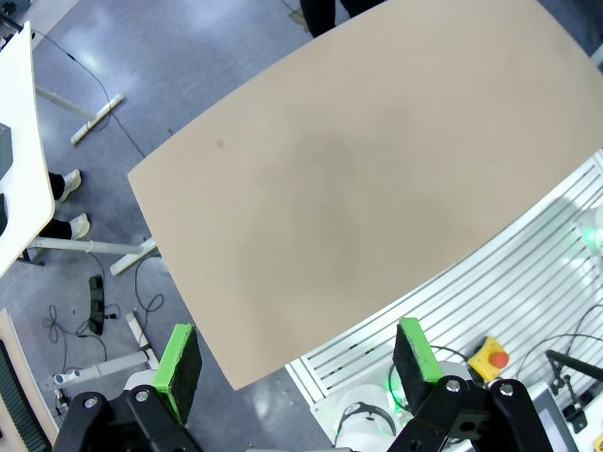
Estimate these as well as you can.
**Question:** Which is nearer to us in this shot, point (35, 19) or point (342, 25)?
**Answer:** Point (342, 25).

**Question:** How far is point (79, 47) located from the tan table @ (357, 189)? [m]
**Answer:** About 2.77 m.

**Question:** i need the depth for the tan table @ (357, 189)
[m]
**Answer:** About 0.71 m.

